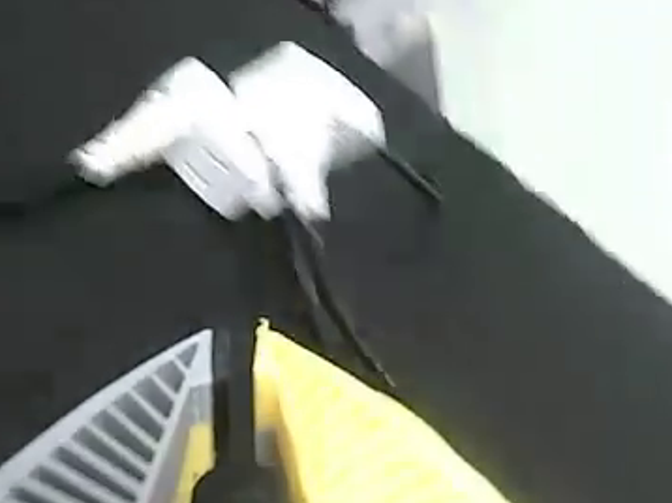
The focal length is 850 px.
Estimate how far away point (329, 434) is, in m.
0.111
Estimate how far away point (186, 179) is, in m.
0.309
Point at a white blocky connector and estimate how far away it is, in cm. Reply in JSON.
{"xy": [254, 141], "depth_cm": 30.1}
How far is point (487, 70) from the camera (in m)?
1.153
